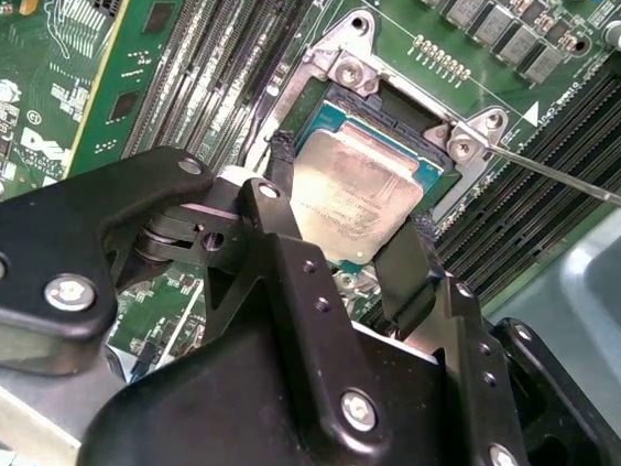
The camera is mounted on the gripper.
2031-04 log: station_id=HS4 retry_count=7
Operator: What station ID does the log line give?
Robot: The log line gives the station ID as HS4.
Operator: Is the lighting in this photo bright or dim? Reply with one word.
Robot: Bright
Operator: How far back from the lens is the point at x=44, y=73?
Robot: About 14.8 centimeters
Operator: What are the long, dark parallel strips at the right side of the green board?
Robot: They are memory slots.
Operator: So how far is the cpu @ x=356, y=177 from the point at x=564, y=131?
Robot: About 7.4 centimeters
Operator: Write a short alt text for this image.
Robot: A black robotic gripper reaches toward a processor on a green computer motherboard.
